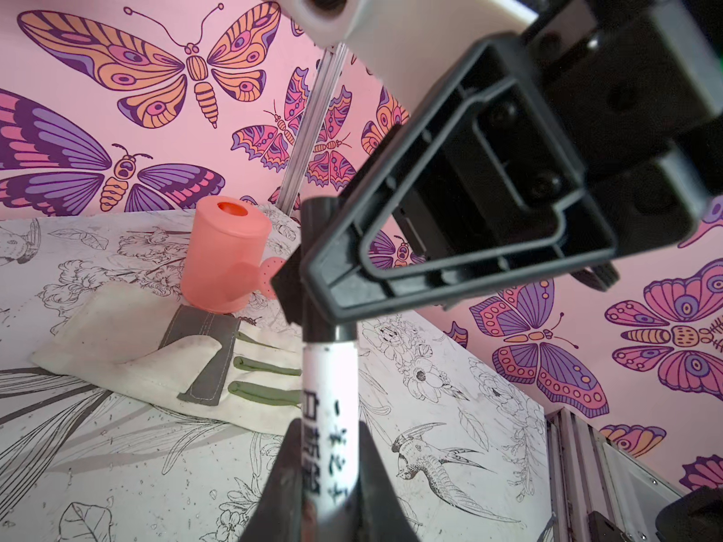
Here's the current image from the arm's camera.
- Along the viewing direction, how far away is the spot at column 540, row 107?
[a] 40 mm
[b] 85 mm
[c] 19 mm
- [b]
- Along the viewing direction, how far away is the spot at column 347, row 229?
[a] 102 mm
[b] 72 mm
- [b]
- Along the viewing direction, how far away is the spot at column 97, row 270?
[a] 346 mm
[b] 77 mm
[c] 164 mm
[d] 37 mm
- [a]
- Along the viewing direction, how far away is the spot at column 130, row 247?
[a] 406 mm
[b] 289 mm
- [a]
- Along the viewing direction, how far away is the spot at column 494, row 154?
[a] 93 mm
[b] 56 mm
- [a]
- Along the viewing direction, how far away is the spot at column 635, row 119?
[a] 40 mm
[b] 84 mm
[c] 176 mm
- [b]
